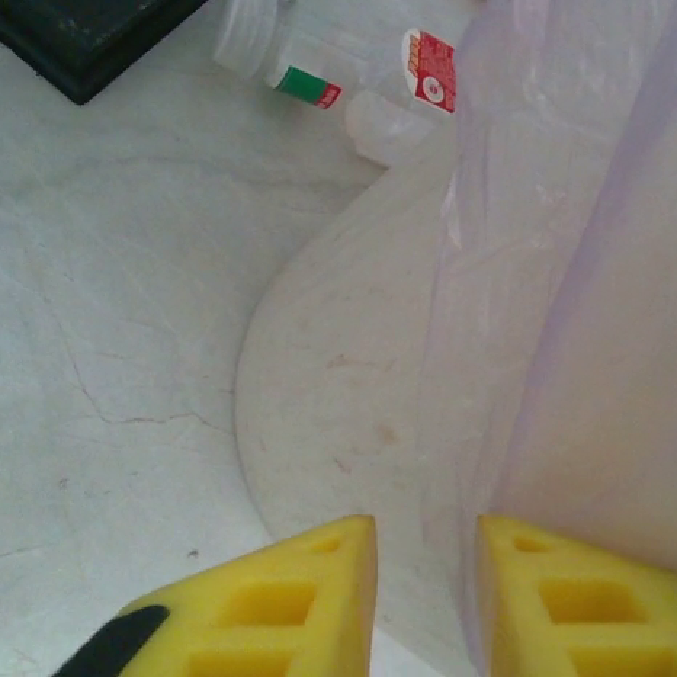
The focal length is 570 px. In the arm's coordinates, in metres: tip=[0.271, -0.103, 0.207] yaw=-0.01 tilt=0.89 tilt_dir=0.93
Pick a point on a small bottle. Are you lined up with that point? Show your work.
Small bottle: at (301, 67)
Spot straight below the gripper: (166, 495)
Error right in the picture ≈ 0.032 m
Error up in the picture ≈ 0.191 m
Picture right, in the arm's axes = (cos(yaw), sin(yaw)) = (cos(-0.01), sin(-0.01)) = (1.000, -0.010)
Picture up, in the arm's axes = (-sin(yaw), cos(yaw)) = (0.010, 1.000)
Move = error right × picture right + error up × picture up = 0.032 × (1.000, -0.010) + 0.191 × (0.010, 1.000) = (0.034, 0.191) m
New position = tip + move = (0.271, -0.103) + (0.034, 0.191) = (0.305, 0.088) m
Length of the move = √(0.034² + 0.191²) = 0.194 m
Lined up (within 0.02 m)? 0.194 ≥ 0.02, so no
